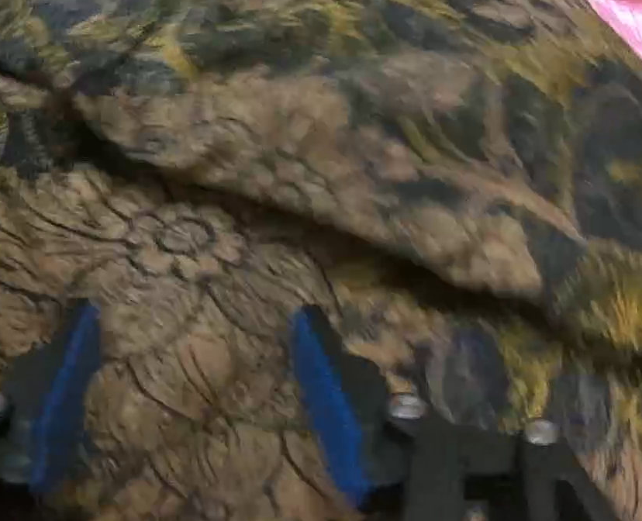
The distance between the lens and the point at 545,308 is sixteen centimetres.
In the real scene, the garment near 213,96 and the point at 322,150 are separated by four centimetres, point to point.
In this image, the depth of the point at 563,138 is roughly twenty centimetres.
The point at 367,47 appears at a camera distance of nineteen centimetres.
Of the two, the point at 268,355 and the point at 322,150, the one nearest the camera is the point at 268,355.
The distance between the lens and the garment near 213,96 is sixteen centimetres.
